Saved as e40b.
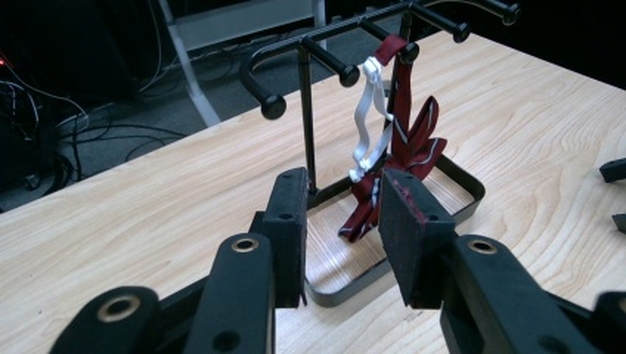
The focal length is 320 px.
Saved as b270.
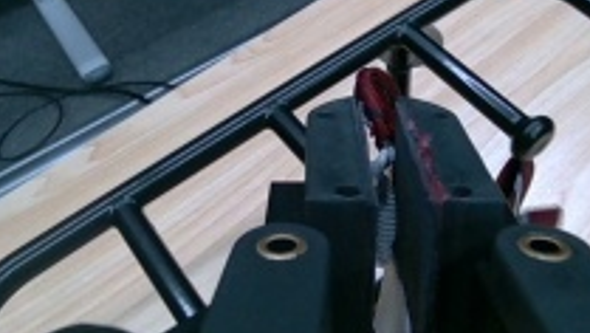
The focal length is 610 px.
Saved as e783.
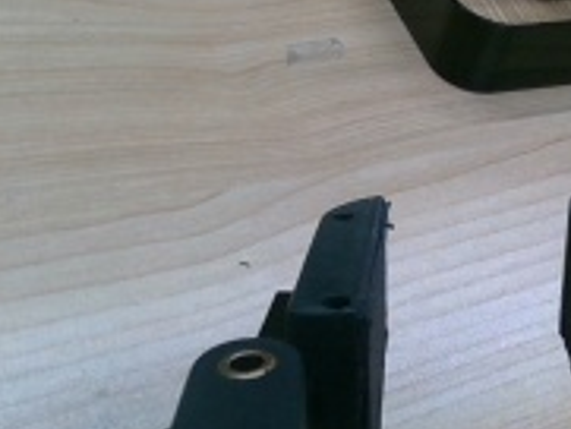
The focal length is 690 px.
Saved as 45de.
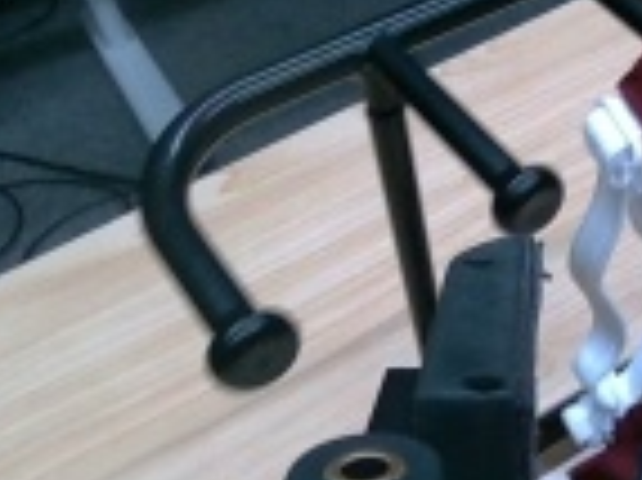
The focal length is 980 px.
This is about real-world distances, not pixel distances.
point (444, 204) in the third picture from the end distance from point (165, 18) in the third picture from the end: 148.0 centimeters
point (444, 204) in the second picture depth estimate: 7.7 centimeters
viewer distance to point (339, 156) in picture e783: 21.3 centimeters
